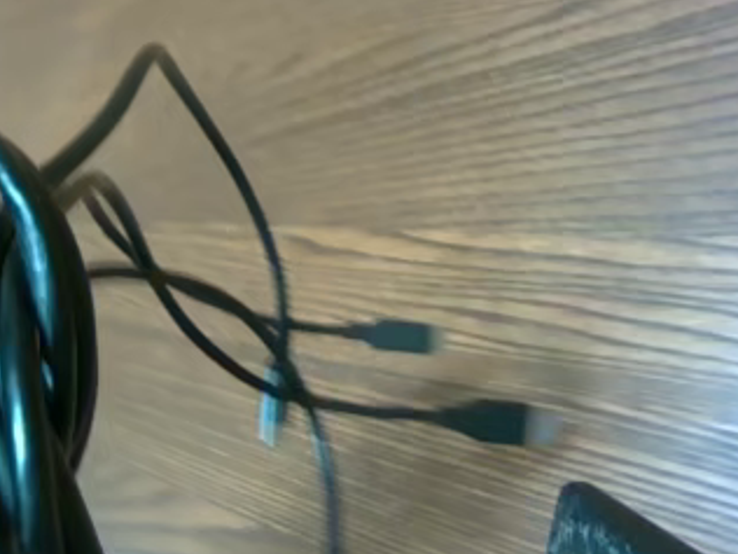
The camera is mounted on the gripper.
[request] Taking the surface at column 416, row 181 as the closer one, how much farther is the surface at column 89, row 104? Use a full sentence.
[reply] Depth-wise, the surface at column 89, row 104 exceeds the surface at column 416, row 181 by 22.3 centimetres.
[request] I'd like the distance from the camera to the surface at column 477, row 227. Use a full sentence.
[reply] The distance between the camera and the surface at column 477, row 227 comes out to 37.6 centimetres.
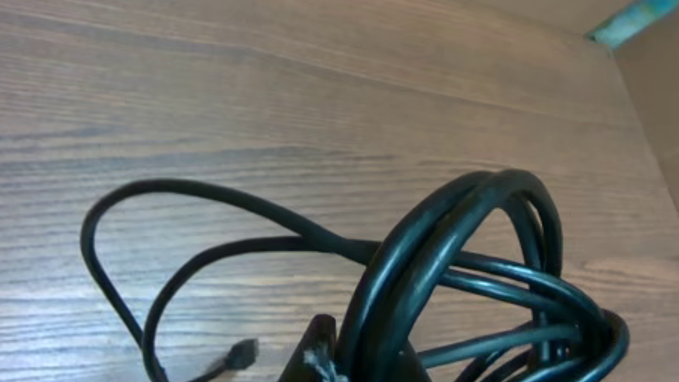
[request] I'd like the distance from the camera to the surface at column 378, row 363. Use a full sentence.
[reply] The distance between the camera and the surface at column 378, row 363 comes out to 8.0 centimetres.
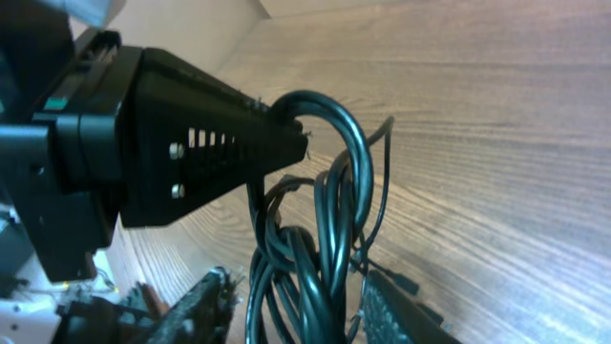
[request] I'd like the distance from the camera to the surface at column 543, row 244. Use a full sentence.
[reply] The distance between the camera and the surface at column 543, row 244 comes out to 28.4 centimetres.
